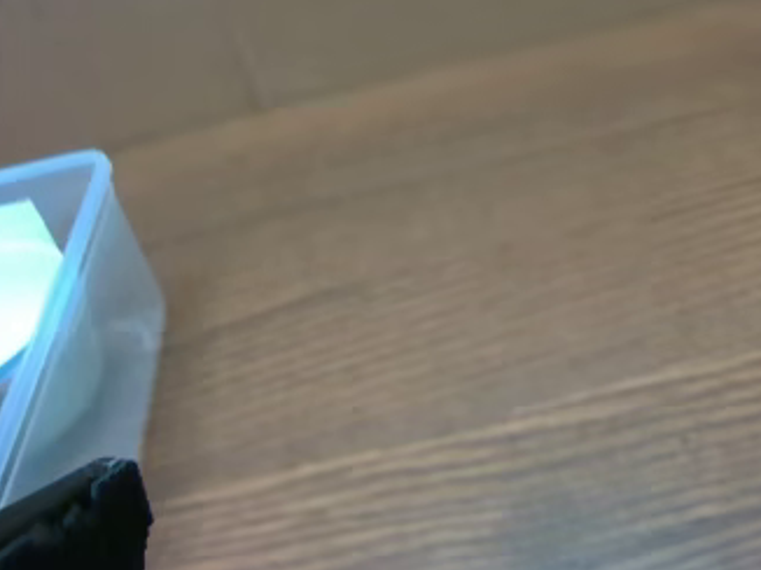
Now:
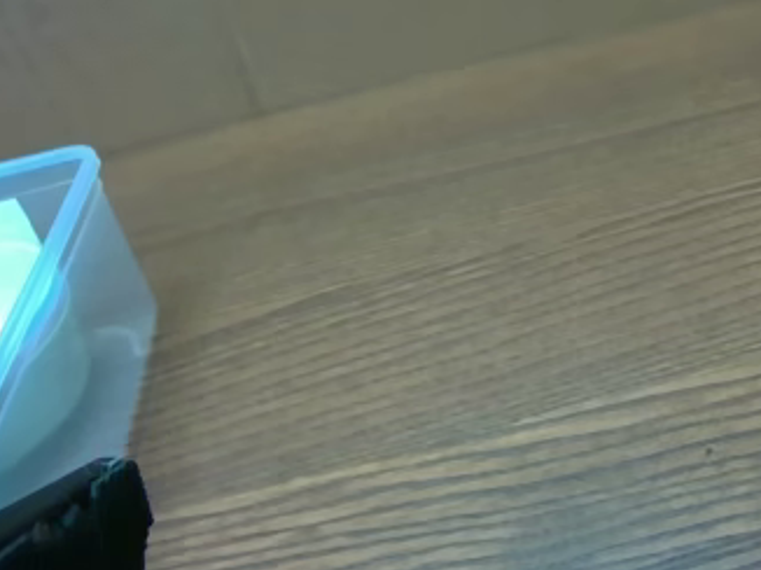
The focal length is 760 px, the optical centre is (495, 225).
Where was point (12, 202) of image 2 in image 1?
[27, 203]
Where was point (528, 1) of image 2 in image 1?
[519, 0]
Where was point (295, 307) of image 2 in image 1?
[298, 302]
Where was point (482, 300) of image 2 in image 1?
[475, 296]
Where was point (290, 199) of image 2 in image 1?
[290, 196]
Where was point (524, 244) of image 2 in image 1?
[515, 242]
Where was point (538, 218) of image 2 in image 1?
[528, 217]
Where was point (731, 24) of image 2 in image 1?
[715, 24]
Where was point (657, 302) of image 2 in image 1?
[639, 299]
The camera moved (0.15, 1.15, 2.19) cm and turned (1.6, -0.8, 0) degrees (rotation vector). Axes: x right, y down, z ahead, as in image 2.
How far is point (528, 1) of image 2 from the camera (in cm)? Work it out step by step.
In image 1: (519, 0)
Lens distortion: small
Without the rotation = (519, 0) rotated by (-1.6, 0.8, 0) degrees = (529, 23)
Shift in y = 23 − 1 = 22 px
Pixels from centre = 23 − 225 = -202 px
Depth = (focal length × move down − pixels from centre × move ahead) ÷ shift = (760 × 1.15 − (-202) × 2.19) ÷ 22 = (874 − (-442.38)) ÷ 22 = 1316.38 ÷ 22 = 59.8 cm
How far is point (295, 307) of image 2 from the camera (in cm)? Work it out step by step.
In image 1: (298, 302)
Lens distortion: small
Without the rotation = (298, 302) rotated by (-1.6, 0.8, 0) degrees = (309, 323)
Shift in y = 323 − 307 = 16 px
Pixels from centre = 323 − 225 = 98 px
Depth = (focal length × move down − pixels from centre × move ahead) ÷ shift = (760 × 1.15 − 98 × 2.19) ÷ 16 = (874 − 214.62) ÷ 16 = 659.38 ÷ 16 = 41.2 cm
